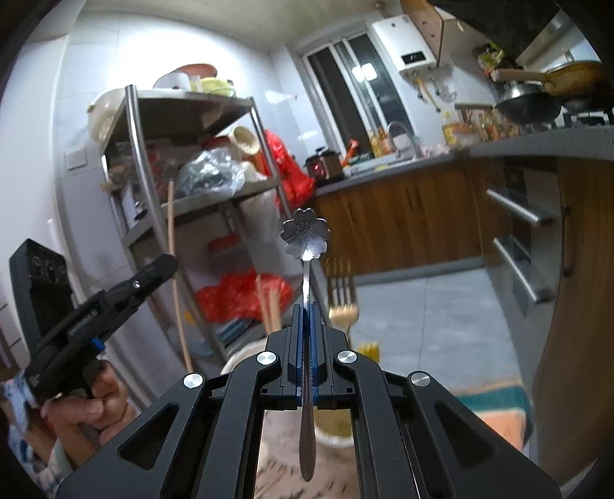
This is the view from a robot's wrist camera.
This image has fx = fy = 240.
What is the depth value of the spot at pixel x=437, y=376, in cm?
75.1 cm.
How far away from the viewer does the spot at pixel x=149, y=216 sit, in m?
0.489 m.
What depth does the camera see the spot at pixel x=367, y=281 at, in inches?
67.3 in.
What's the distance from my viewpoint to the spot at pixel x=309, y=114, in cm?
183.0 cm.
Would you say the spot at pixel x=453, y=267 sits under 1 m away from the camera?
No.
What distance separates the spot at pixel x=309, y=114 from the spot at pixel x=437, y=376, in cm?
209.0 cm.
